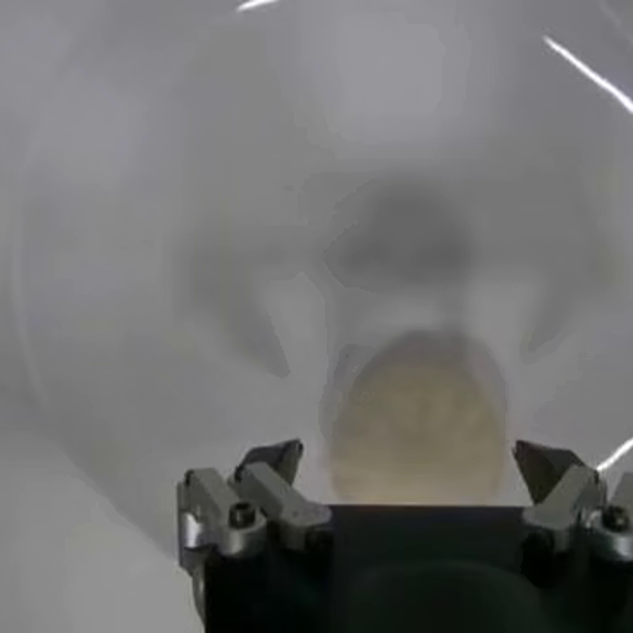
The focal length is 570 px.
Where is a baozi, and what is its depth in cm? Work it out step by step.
Location: (415, 417)
Endpoints: (329, 429), (504, 429)
Size in pixels = 504 - 329 = 175 px
Physical size ≈ 8.6 cm
Depth = focal length · physical size / size in pixels = 570 · 8.6 / 175 = 28.0 cm
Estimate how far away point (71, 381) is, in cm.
25.8
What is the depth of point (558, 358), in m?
0.282
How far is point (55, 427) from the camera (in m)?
0.260
